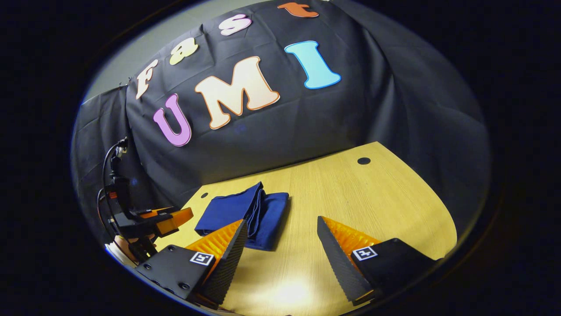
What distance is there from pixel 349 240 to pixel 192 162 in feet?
3.066

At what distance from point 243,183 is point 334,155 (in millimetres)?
512

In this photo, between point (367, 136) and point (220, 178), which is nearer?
point (367, 136)

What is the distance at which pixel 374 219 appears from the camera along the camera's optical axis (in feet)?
0.880

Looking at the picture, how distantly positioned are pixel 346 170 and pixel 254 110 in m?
0.489

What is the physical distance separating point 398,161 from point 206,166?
0.991 metres

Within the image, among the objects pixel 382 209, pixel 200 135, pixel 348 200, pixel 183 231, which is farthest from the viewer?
pixel 200 135

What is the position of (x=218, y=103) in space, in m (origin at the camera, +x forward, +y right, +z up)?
(0.588, -0.306, 0.319)

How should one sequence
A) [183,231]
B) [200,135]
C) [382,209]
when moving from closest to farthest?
1. [382,209]
2. [183,231]
3. [200,135]

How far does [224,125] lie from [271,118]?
9.70 inches

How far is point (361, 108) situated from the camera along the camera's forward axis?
534mm

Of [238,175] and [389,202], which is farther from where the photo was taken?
[238,175]

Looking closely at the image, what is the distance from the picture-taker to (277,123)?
61.9 centimetres

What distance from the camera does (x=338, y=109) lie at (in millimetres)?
551

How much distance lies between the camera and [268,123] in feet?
2.042

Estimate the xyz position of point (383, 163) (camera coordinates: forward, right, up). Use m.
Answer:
(0.435, 0.393, -0.007)

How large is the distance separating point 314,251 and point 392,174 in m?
0.369

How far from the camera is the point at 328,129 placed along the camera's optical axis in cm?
60.4

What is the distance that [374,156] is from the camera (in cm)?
49.6

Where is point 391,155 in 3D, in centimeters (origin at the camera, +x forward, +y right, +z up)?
(44.7, 45.1, 2.7)

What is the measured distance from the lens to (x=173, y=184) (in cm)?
88.2

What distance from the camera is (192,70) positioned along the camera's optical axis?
19.73 inches

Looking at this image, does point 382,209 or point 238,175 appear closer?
point 382,209
